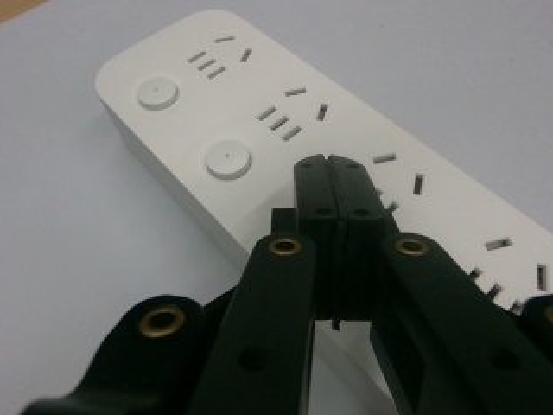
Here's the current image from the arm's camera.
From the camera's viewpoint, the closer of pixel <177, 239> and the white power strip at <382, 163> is the white power strip at <382, 163>.
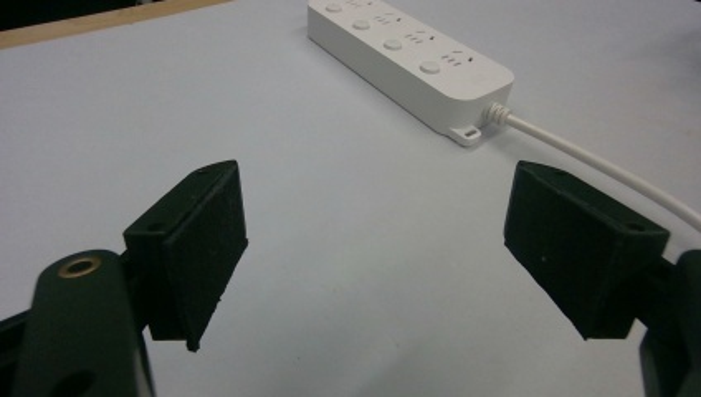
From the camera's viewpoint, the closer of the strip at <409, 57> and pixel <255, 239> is pixel <255, 239>.
